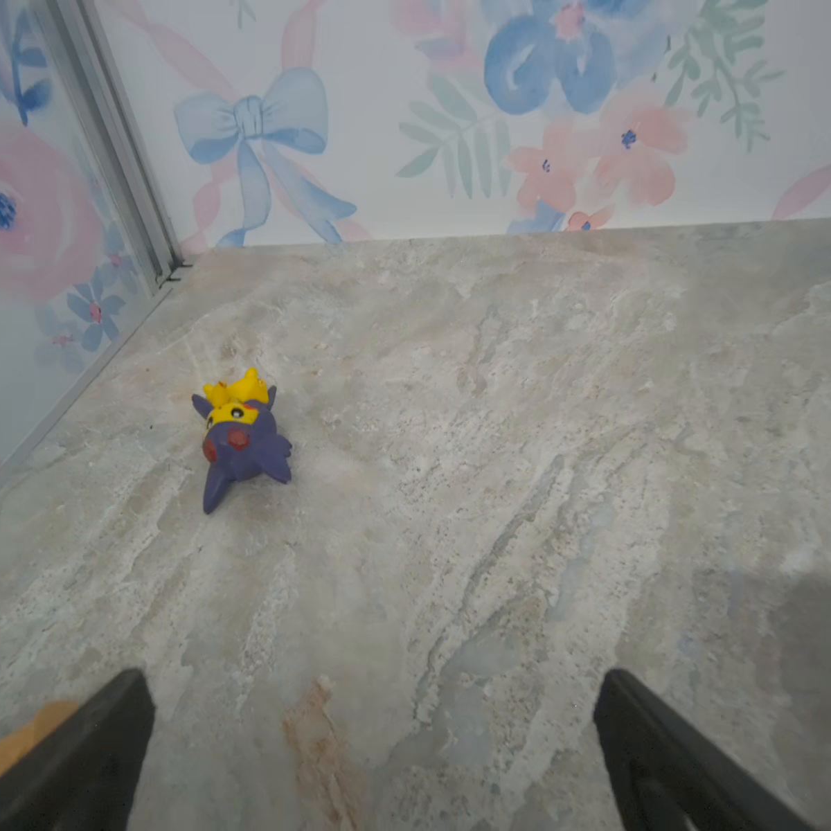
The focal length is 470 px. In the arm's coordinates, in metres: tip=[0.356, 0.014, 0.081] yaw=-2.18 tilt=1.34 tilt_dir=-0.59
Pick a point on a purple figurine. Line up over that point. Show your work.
Purple figurine: at (247, 448)
Spot straight below the gripper: (399, 804)
Offset right in the picture ≈ -0.063 m
Offset up in the picture ≈ 0.123 m
Picture right, in the arm's axes = (cos(yaw), sin(yaw)) = (cos(-2.18), sin(-2.18)) = (-0.572, -0.820)
Picture up, in the arm's axes = (-sin(yaw), cos(yaw)) = (0.820, -0.572)
Move = offset right · picture right + offset up · picture up = -0.063 · (-0.572, -0.820) + 0.123 · (0.820, -0.572) = (0.137, -0.019) m
Goal = tip + move = (0.356, 0.014) + (0.137, -0.019) = (0.493, -0.005) m
Length of the move = √(0.137² + (-0.019)²) = 0.138 m
Lined up already (within 0.02 m)? 0.138 ≥ 0.02, so no
